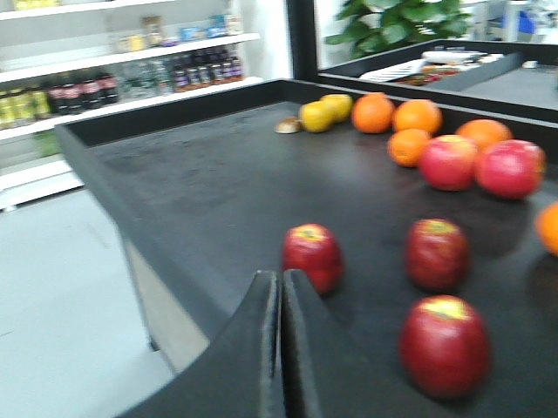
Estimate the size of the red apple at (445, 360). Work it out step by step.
Physical span ≈ 8.5 cm
Opposite edges: (445, 295), (445, 398)
Span in pixels = 398 − 295 = 103 px
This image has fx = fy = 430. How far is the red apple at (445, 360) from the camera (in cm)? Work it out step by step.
Distance from the camera = focal length × physical span / span in pixels = 430 × 8.5 / 103 = 35.5 cm
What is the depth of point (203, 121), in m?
1.308
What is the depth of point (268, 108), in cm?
138.5
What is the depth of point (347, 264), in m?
0.581
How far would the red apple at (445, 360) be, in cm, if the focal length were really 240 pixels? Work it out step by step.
Distance from the camera = focal length × physical span / span in pixels = 240 × 8.5 / 103 = 19.8 cm
